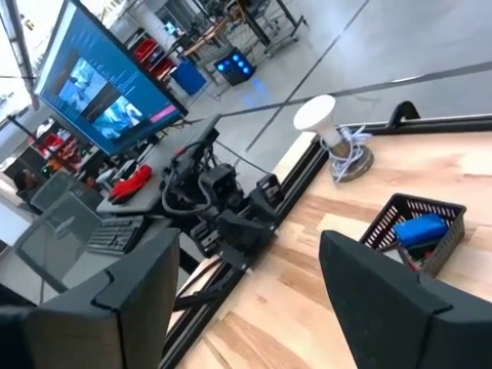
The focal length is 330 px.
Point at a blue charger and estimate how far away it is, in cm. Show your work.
Position in the image: (425, 229)
Endpoints: (417, 218), (425, 241)
Apparent span = √((425 − 417)² + (241 − 218)²) = 24 px
Physical span ≈ 3.5 cm
Distance from the camera = focal length × physical span ÷ apparent span = 330 × 3.5 ÷ 24 = 48.1 cm
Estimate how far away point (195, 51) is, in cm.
535.4
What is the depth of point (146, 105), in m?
1.053
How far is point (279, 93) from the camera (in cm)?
388.0
